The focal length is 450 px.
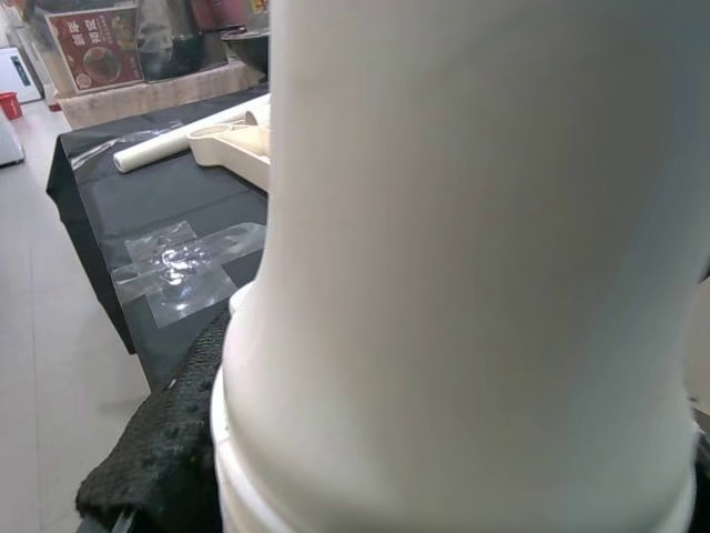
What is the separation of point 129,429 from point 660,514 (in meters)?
0.080

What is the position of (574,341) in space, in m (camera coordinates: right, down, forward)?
(0.031, 0.011, 0.064)

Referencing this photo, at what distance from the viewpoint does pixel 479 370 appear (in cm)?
6.4

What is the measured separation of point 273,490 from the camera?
0.216ft

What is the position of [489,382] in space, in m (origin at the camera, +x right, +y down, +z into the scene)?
(0.019, 0.017, 0.064)

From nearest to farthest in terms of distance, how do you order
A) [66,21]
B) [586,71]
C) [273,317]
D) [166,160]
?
1. [586,71]
2. [273,317]
3. [166,160]
4. [66,21]

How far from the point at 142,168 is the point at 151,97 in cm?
86.2

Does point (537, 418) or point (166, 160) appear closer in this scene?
point (537, 418)

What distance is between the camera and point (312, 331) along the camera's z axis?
2.85 inches

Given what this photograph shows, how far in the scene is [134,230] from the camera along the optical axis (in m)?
0.409

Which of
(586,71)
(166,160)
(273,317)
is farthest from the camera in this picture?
(166,160)

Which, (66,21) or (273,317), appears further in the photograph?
(66,21)

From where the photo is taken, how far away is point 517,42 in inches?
2.23

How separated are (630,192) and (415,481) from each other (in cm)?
4.9

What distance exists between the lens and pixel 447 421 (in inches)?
2.51

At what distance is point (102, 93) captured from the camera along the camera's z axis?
1.222 meters

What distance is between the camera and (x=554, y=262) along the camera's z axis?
0.204 ft

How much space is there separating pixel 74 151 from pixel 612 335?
77.2cm

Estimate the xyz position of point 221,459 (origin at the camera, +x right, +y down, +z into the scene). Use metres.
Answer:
(-0.020, 0.029, 0.067)

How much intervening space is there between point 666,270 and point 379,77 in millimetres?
51

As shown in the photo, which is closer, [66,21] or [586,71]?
[586,71]

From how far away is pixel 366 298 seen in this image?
0.069 meters
